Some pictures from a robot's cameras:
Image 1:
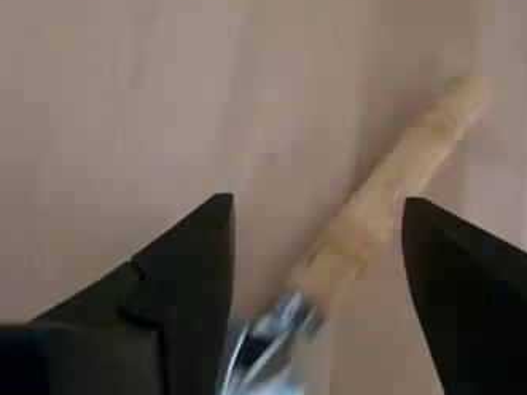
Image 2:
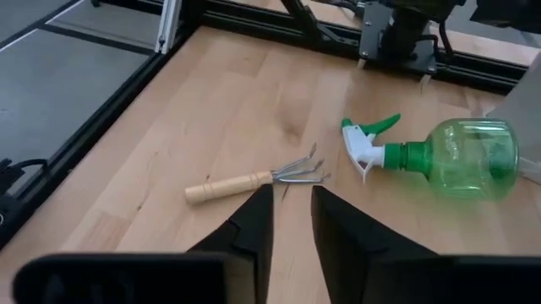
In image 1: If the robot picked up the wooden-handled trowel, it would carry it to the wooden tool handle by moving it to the right in the frame.
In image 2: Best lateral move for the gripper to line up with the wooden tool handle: left.
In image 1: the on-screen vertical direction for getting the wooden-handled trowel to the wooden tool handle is up
